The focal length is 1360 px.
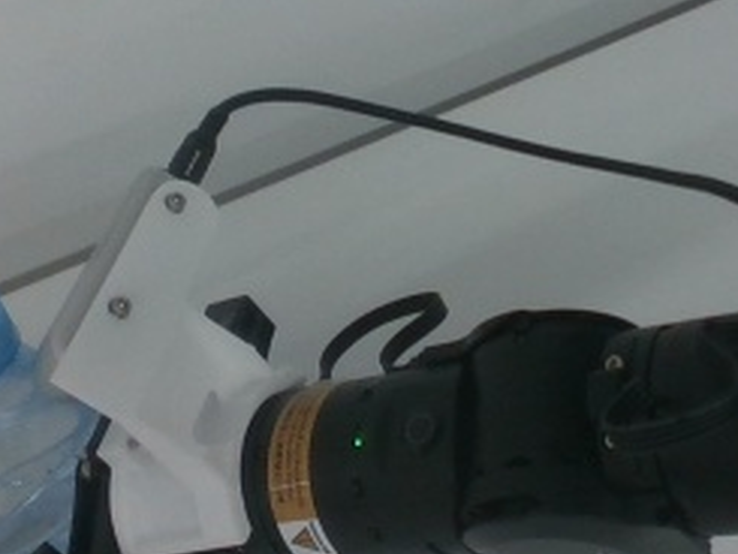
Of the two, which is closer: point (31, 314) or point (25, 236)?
point (31, 314)

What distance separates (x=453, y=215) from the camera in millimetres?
693

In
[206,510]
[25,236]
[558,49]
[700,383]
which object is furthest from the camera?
[558,49]

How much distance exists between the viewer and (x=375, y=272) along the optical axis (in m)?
0.670

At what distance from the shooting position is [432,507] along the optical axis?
37.0 centimetres

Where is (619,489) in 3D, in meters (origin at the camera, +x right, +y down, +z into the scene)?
(0.062, 0.052, 0.338)

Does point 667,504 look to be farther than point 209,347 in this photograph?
No

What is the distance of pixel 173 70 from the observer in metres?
0.688

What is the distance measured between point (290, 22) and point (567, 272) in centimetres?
19.5

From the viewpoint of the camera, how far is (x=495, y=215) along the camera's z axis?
27.29 inches

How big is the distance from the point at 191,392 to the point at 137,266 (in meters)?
0.041

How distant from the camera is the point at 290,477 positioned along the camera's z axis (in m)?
0.402

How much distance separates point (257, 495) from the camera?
41.1cm

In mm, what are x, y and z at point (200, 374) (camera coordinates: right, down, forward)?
(-51, 30, 418)

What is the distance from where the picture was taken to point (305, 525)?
40.2 centimetres

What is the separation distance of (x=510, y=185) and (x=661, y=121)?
9.8 centimetres

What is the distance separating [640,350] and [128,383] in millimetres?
149

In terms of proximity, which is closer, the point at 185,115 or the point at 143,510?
the point at 143,510

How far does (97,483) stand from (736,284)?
350 millimetres

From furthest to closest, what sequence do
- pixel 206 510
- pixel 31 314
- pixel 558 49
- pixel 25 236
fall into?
pixel 558 49 > pixel 25 236 > pixel 31 314 > pixel 206 510

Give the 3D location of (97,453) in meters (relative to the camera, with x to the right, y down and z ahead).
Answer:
(-0.083, 0.054, 0.430)

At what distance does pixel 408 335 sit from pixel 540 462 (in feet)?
0.953

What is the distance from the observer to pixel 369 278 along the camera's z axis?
66.7cm
